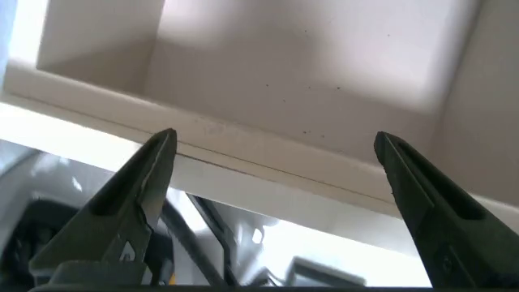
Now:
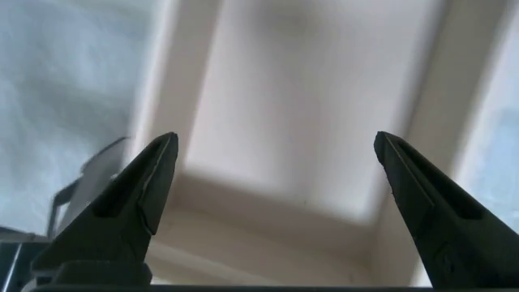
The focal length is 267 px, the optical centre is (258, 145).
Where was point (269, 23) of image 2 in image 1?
out of view
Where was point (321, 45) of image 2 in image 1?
[316, 22]
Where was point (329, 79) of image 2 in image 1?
[326, 70]
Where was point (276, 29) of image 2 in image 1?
out of view
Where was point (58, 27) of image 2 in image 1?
out of view
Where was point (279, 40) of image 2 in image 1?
[256, 11]
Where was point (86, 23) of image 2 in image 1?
out of view
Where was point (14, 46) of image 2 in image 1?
out of view
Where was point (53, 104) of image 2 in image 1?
out of view
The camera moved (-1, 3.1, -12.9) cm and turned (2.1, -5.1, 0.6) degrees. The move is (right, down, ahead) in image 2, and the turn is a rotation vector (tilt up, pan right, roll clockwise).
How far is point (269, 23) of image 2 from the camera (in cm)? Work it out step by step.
Same point in image 1: out of view, so can't triangulate
Depth by eye ≈ 43.1 cm
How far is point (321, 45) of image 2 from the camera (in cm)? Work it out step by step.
Same point in image 1: (316, 22)
Lens distortion: small
Without the rotation = (316, 22) rotated by (-2.1, 5.1, -0.6) degrees = (339, 30)
Parallax in x = 339 − 321 = 18 px
Pixels from centre = 339 − 258 = 81 px
Depth = (focal length × move right − pixels from centre × move ahead) / parallax = (267 × (-1) − 81 × (-12.9)) / 18 = (-267 − (-1044.9)) / 18 = 777.9 / 18 = 43.2 cm
